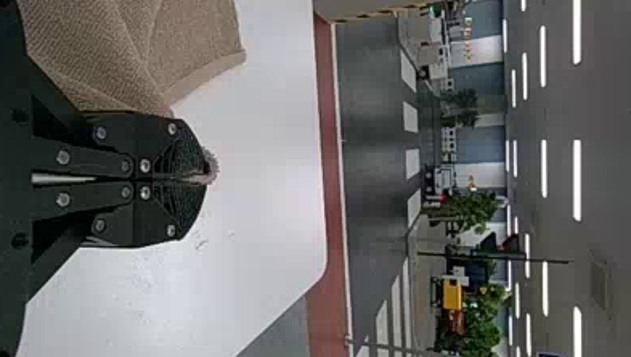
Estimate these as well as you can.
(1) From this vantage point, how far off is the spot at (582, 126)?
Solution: about 511 cm
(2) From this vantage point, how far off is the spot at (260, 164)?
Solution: about 45 cm
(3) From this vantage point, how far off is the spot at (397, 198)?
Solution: about 563 cm
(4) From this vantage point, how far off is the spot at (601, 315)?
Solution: about 449 cm
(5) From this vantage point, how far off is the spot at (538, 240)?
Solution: about 823 cm
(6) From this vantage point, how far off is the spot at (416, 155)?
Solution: about 784 cm
